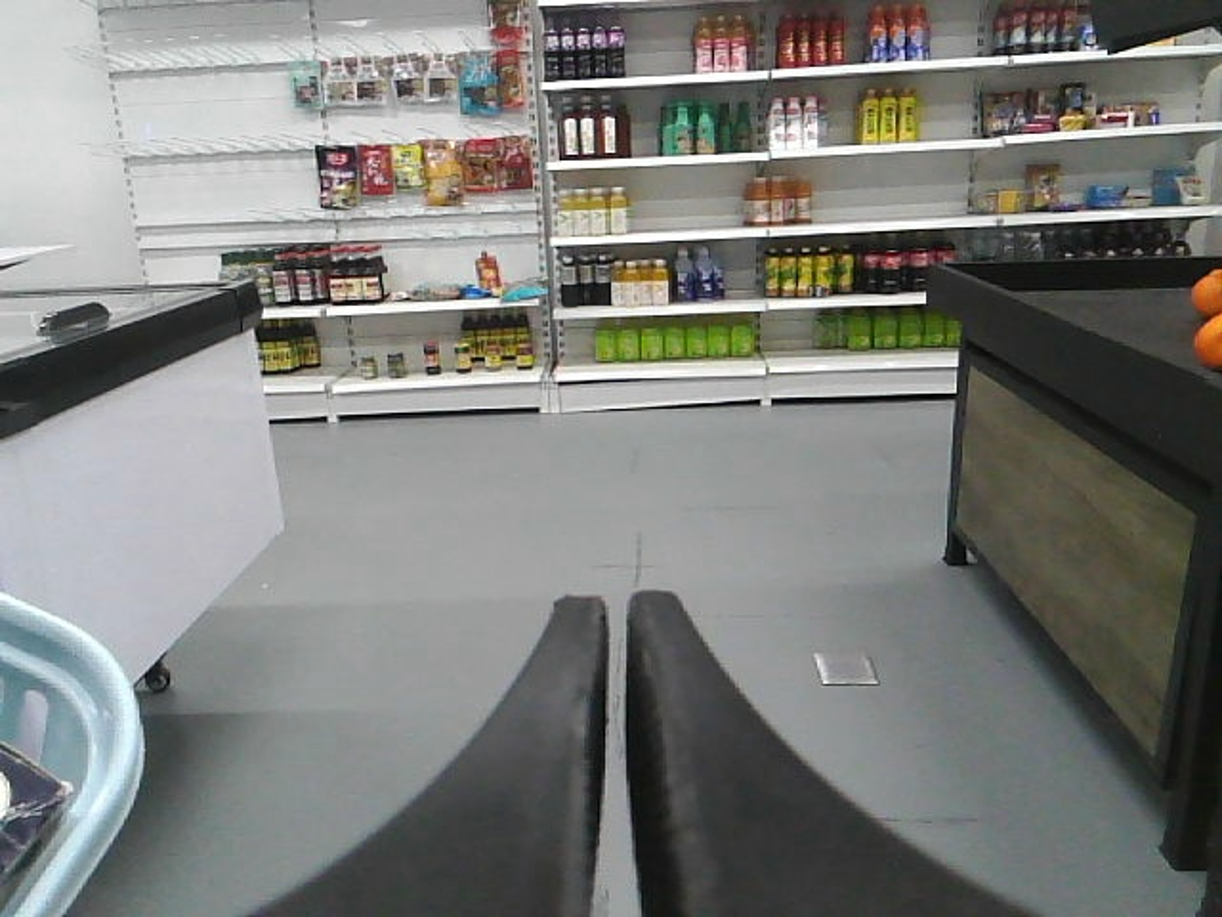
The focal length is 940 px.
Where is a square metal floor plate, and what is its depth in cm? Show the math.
Pixel: (837, 667)
Opposite edges: (818, 669), (875, 669)
Size in pixels = 875 - 818 = 57 px
Actual size ≈ 11.5 cm
Depth = focal length · actual size / size in pixels = 940 · 11.5 / 57 = 189.6 cm
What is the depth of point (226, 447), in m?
1.692
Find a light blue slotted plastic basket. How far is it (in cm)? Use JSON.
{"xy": [69, 715], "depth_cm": 29.4}
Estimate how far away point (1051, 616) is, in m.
1.784
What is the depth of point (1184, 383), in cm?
115.7
